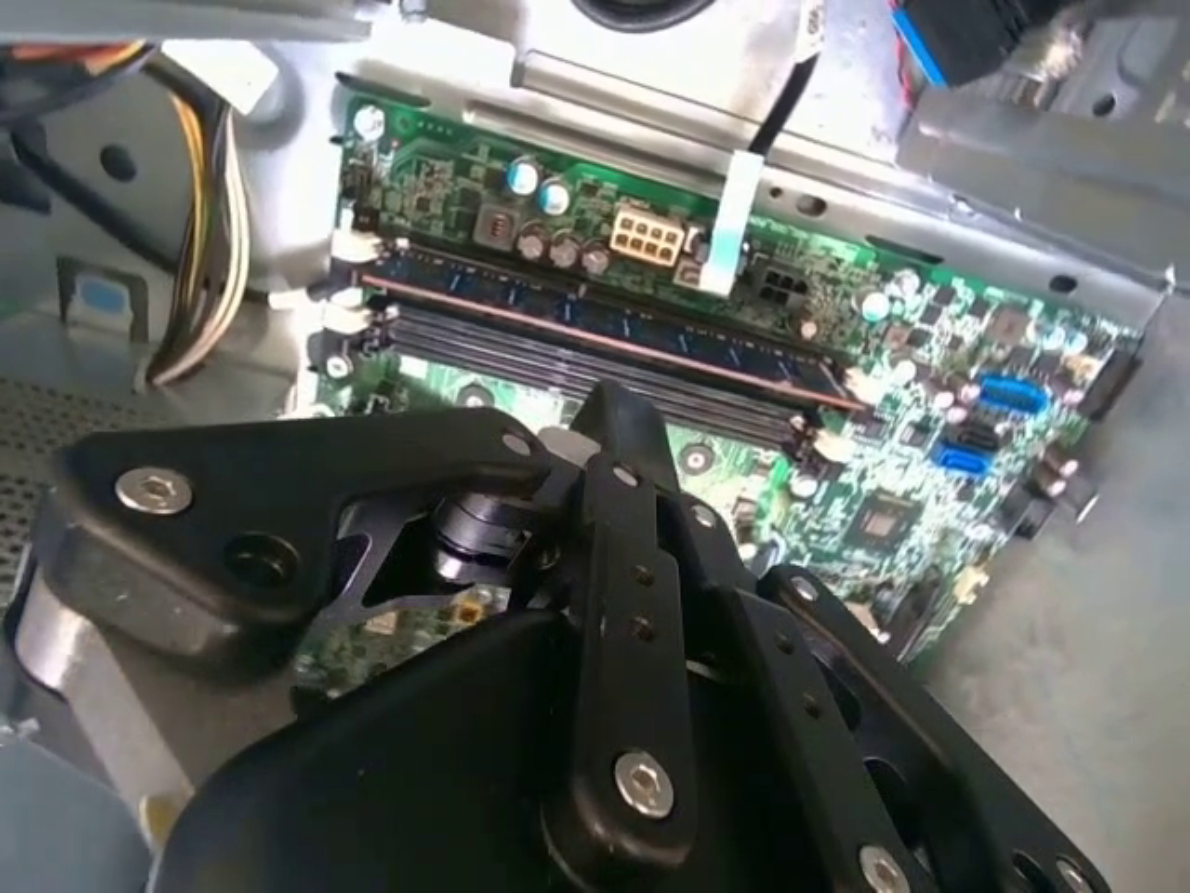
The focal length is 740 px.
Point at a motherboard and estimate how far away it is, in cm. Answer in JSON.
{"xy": [899, 413], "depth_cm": 23.8}
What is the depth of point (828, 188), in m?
0.214
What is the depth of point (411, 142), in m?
0.198
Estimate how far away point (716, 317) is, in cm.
22.2
